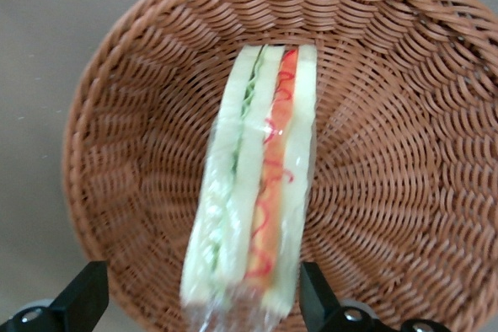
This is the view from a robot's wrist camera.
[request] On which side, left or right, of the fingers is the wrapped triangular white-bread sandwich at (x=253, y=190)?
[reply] right
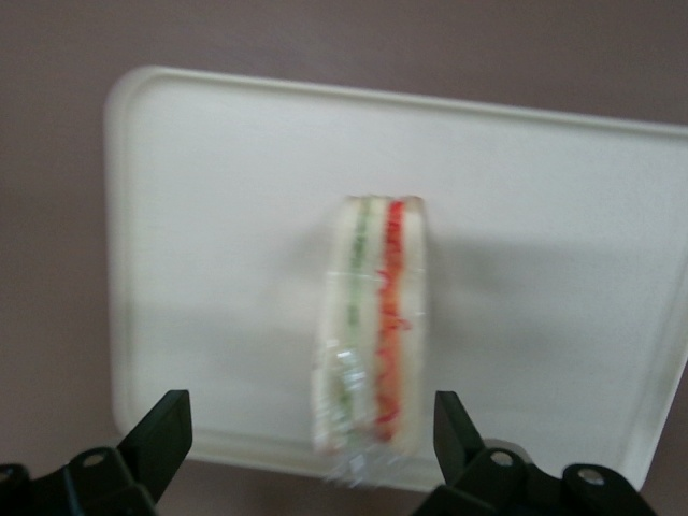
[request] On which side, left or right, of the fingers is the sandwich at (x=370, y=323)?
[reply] right
